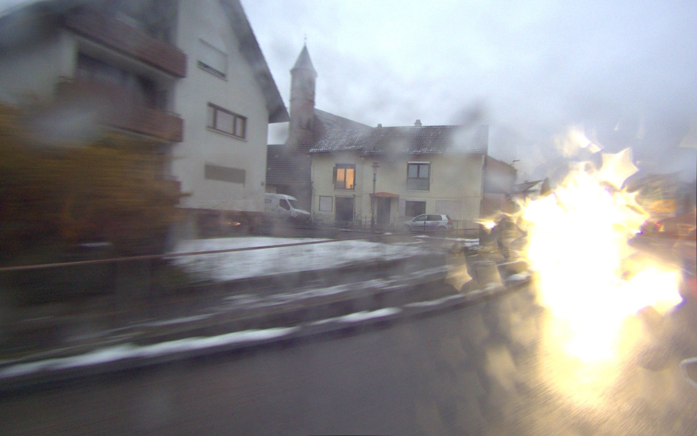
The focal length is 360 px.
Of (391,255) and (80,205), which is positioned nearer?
(80,205)

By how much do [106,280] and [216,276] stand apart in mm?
1583

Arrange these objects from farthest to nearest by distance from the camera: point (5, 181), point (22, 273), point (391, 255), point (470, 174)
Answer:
point (470, 174)
point (391, 255)
point (22, 273)
point (5, 181)

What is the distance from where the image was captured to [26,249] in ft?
15.9

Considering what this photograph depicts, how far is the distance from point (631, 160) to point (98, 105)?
47827mm

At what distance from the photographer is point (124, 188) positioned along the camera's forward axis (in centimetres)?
513

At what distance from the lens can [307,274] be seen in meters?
7.13

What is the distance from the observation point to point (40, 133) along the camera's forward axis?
15.2ft

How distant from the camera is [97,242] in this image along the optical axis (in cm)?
524

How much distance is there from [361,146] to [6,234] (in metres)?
27.0

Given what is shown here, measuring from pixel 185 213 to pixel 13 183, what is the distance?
2.19 metres

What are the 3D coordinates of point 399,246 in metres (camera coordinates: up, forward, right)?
(-0.70, 10.03, 1.34)

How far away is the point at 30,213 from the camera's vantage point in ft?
15.3

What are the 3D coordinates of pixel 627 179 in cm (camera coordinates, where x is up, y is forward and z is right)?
(428, 3872, 2989)

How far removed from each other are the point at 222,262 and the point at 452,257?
226 inches

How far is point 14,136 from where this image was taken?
4408 millimetres

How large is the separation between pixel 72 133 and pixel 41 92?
115 centimetres

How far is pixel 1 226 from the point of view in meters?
4.68

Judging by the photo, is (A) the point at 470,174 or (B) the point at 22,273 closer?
(B) the point at 22,273

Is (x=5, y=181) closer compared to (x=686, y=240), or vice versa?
(x=5, y=181)

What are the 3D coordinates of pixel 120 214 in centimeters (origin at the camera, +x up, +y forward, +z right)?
(8, 512, -331)

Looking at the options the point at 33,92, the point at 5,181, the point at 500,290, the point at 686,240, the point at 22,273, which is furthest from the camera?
the point at 686,240

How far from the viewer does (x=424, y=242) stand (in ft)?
37.4
